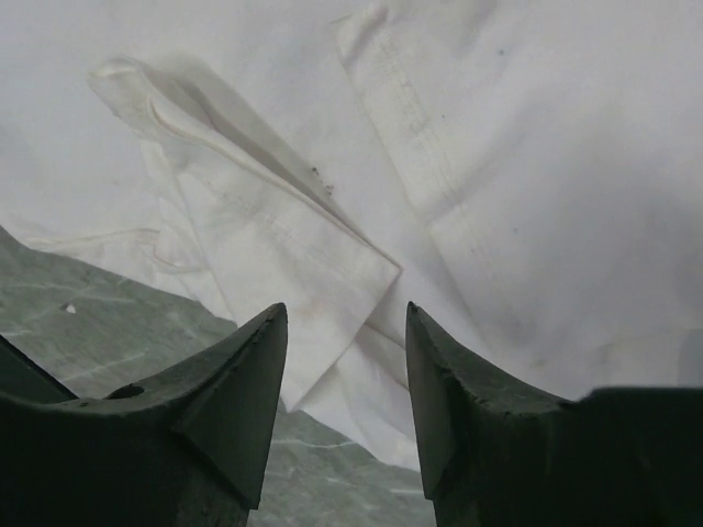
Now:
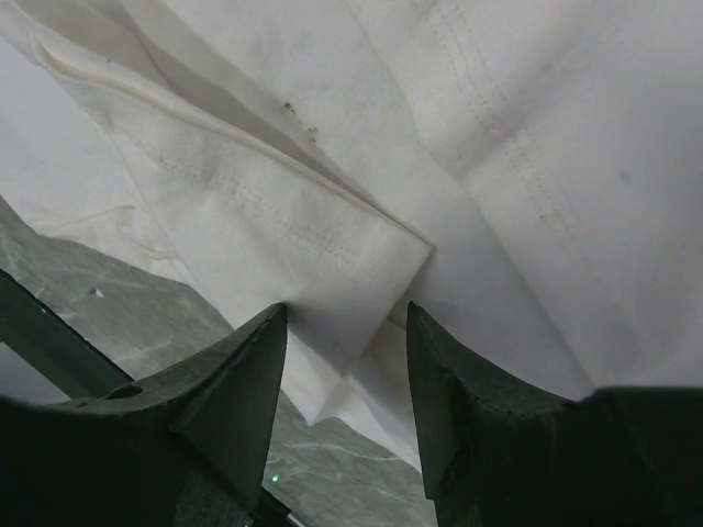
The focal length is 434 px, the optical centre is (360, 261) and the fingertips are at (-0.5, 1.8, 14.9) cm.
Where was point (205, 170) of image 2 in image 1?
[255, 206]
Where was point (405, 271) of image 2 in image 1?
[383, 285]
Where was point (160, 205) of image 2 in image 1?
[207, 229]
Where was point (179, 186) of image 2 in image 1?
[230, 215]
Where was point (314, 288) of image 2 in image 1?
[319, 294]
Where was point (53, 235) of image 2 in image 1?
[48, 251]
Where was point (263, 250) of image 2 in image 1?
[285, 266]
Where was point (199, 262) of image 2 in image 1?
[230, 274]
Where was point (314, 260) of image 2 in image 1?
[322, 274]
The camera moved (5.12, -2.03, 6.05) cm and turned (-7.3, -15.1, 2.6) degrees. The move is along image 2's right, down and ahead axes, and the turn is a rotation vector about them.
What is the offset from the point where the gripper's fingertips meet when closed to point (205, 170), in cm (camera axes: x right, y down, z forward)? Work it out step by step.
Same point in image 1: (255, 206)
Lens distortion: small
Corrected for the turn = (255, 206) rotated by (7.3, 15.1, -2.6) degrees = (367, 153)
Disparity in x = 367 - 205 = 162 px
Pixels from centre = 367 - 360 = 7 px
Depth = (focal length * move right - pixels from centre * move ahead) / disparity = (434 * 5.12 - 7 * 6.05) / 162 = (2222.08 - 42.35) / 162 = 2179.73 / 162 = 13.5 cm
Right of the camera = (x - centre x) * depth / focal length = (205 - 360) * 13.5 / 434 = -4.8 cm
Down from the camera = (y - centre y) * depth / focal length = (170 - 261) * 13.5 / 434 = -2.8 cm
From the fingertips = (right, down, depth) - fingertips = (-4.8, -2.8, 13.5) - (-0.5, 1.8, 14.9) = (-4.3, -4.6, -1.4) cm
If I closed now, would that point be between the fingertips? no
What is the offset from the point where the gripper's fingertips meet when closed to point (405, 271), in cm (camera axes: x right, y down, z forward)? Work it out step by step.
Same point in image 1: (383, 285)
Lens distortion: small
Corrected for the turn = (383, 285) rotated by (7.3, 15.1, -2.6) degrees = (502, 225)
Disparity in x = 502 - 405 = 97 px
Pixels from centre = 502 - 360 = 142 px
Depth = (focal length * move right - pixels from centre * move ahead) / disparity = (434 * 5.12 - 142 * 6.05) / 97 = (2222.08 - 859.1) / 97 = 1362.98 / 97 = 14.1 cm
Right of the camera = (x - centre x) * depth / focal length = (405 - 360) * 14.1 / 434 = 1.5 cm
Down from the camera = (y - centre y) * depth / focal length = (271 - 261) * 14.1 / 434 = 0.3 cm
From the fingertips = (right, down, depth) - fingertips = (1.5, 0.3, 14.1) - (-0.5, 1.8, 14.9) = (2.0, -1.5, -0.8) cm
If I closed now, would that point be between the fingertips? maybe
